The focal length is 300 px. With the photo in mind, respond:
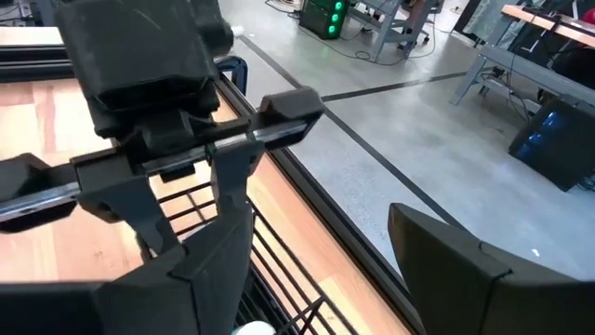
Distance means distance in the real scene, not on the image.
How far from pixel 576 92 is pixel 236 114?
2606 millimetres

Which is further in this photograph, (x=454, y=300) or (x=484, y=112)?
(x=484, y=112)

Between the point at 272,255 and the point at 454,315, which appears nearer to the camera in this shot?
the point at 454,315

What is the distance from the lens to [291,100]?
17.9cm

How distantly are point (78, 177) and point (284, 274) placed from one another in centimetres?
19.7

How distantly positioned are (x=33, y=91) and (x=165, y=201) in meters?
0.277

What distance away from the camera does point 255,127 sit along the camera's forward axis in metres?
0.184

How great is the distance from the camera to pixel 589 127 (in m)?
1.910

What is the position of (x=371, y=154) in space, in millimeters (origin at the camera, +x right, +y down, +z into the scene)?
(481, -69, 1925)

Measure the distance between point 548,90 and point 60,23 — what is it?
2892 mm

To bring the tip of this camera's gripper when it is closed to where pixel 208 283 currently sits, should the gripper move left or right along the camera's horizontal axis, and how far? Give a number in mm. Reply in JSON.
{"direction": "left", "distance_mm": 29}

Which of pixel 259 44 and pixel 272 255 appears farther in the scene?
pixel 259 44

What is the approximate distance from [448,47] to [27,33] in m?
4.540

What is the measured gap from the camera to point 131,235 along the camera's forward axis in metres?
0.283

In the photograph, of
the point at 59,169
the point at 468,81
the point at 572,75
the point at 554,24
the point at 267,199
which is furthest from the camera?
the point at 468,81

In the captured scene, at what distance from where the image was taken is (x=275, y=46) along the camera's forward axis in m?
2.853

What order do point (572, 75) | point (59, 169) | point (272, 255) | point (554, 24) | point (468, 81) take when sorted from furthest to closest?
point (468, 81) → point (572, 75) → point (554, 24) → point (272, 255) → point (59, 169)

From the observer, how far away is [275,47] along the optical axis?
2.853 m

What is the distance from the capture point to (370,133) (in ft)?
6.893

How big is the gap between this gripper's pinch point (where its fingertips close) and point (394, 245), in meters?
0.025

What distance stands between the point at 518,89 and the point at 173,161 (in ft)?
10.603

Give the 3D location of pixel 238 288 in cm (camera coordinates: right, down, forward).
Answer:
(-1.7, 3.6, 8.7)

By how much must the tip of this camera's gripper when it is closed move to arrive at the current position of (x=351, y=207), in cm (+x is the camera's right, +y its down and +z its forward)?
(27.5, 19.7, 143.4)

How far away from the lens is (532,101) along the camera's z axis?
2426 mm

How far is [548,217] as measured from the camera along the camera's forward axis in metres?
1.823

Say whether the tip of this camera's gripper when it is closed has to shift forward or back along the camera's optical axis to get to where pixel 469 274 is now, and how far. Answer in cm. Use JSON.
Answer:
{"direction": "back", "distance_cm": 4.4}

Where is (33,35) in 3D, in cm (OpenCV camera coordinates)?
(-43.1, -21.2, 49.2)
